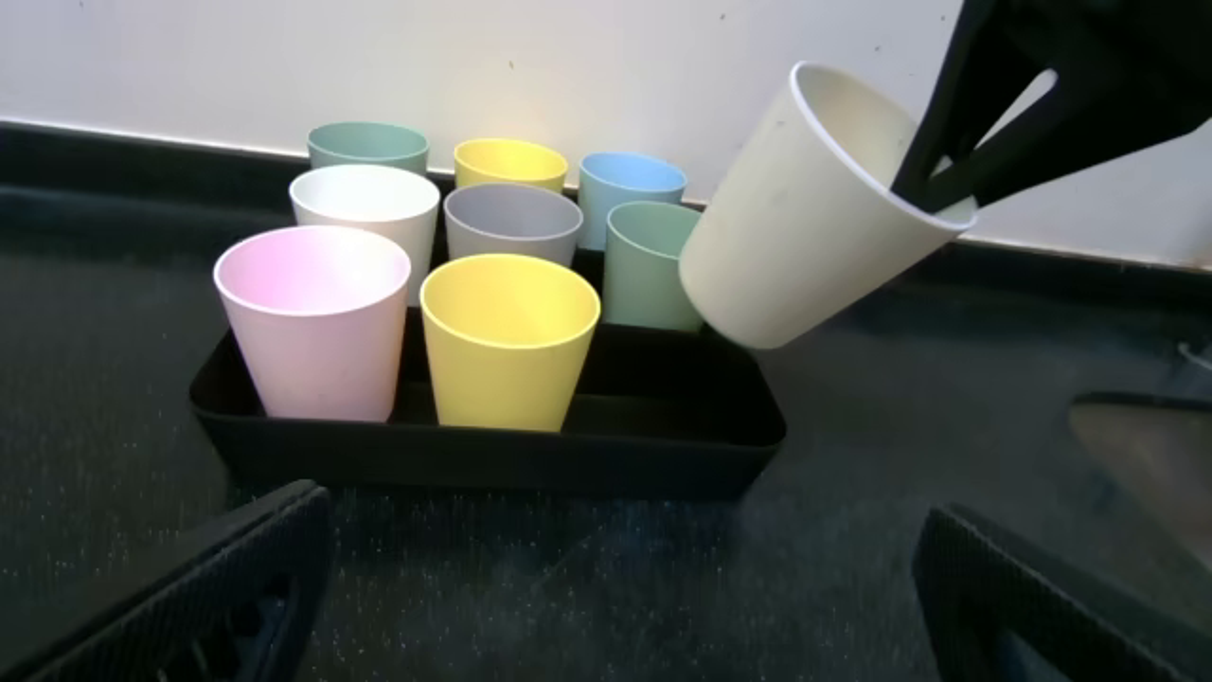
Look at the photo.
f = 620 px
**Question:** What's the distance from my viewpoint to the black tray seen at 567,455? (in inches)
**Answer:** It's about 10.6 inches away.

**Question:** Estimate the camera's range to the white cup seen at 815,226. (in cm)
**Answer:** About 19.1 centimeters from the camera.

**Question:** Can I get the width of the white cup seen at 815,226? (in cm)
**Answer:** About 6.6 centimeters, judging by the image.

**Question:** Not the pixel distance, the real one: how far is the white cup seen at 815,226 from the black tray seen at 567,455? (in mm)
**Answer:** Around 142 millimeters.

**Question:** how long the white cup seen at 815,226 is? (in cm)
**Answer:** Around 10.3 centimeters, longest side.

